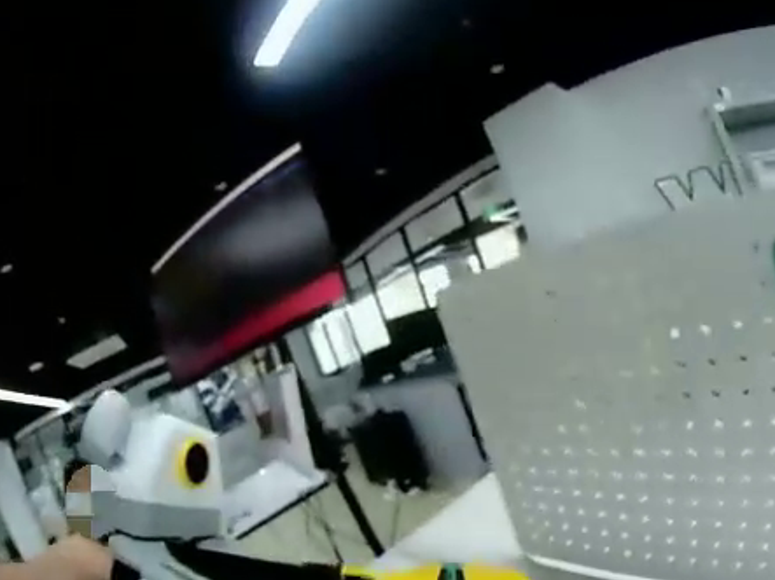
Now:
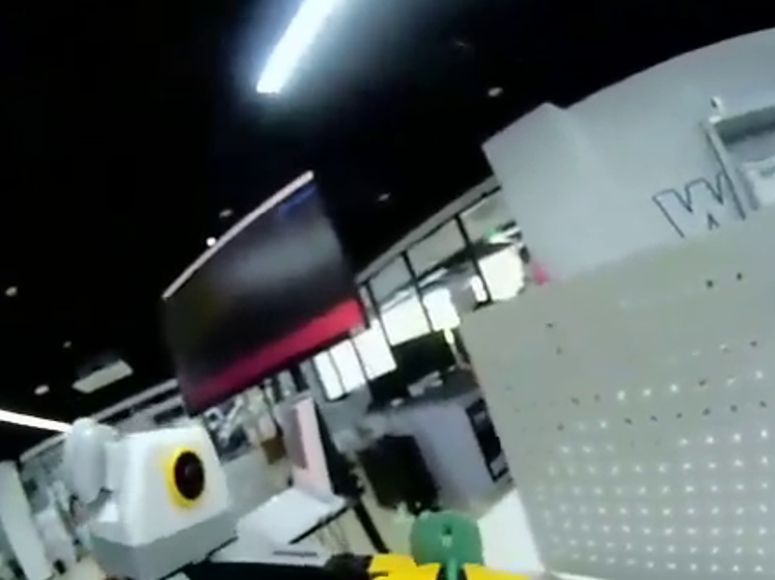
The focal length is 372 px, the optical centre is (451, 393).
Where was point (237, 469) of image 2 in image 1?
[230, 442]
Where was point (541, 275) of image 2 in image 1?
[532, 251]
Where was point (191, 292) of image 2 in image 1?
[179, 265]
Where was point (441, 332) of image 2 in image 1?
[435, 309]
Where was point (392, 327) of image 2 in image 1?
[388, 303]
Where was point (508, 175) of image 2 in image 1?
[507, 153]
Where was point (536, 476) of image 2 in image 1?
[512, 455]
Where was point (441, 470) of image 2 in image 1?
[432, 449]
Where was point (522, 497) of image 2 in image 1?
[498, 476]
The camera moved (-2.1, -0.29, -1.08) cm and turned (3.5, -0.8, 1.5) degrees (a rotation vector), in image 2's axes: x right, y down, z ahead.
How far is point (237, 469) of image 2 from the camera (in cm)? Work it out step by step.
Same point in image 1: (230, 442)
Lens distortion: too large to triangulate
Depth by eye ≈ 395.7 cm
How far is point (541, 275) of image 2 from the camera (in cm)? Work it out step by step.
Same point in image 1: (532, 251)
Lens distortion: too large to triangulate
Depth by eye ≈ 265.8 cm
